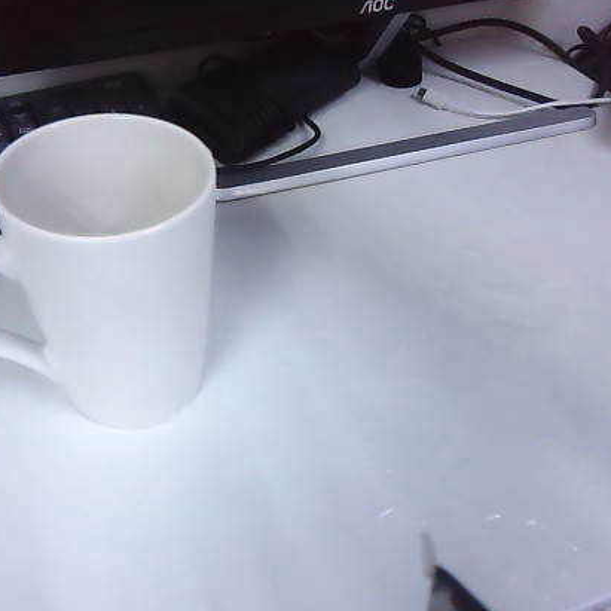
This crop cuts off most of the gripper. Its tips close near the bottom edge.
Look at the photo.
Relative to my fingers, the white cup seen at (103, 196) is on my left.
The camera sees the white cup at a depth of 305 millimetres.
